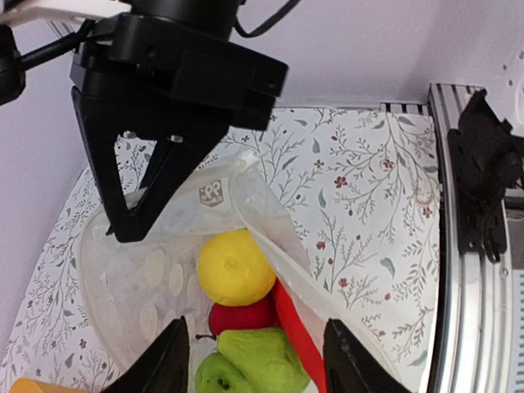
Question: Holding the yellow lemon near <235, 272> in place, would the gripper need a rightward shift to come in line with it? True or false?
Answer: False.

Question: Gripper fingertips to the green pear near <262, 353>, straight line: more than 3 in? True or false?
Answer: True.

Question: In the image, going from the green pear near <262, 353> to the yellow lemon near <235, 272>, is the direction up or down?
Answer: Up.

